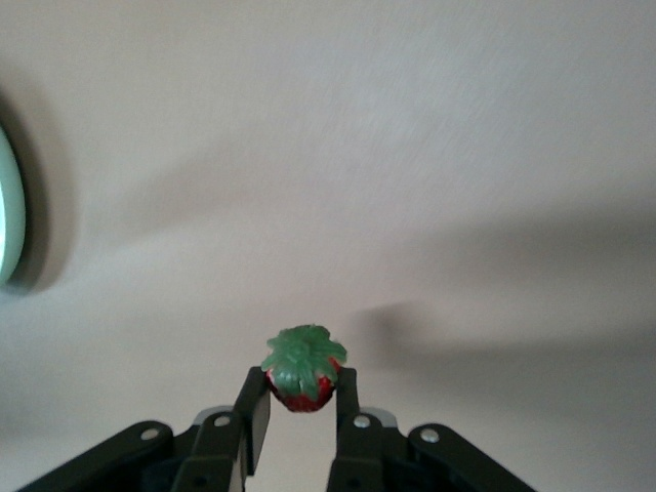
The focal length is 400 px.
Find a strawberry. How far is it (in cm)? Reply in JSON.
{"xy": [301, 375], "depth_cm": 14.5}
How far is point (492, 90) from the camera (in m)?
0.169
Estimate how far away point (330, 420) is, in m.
0.234
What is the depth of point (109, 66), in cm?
25.0
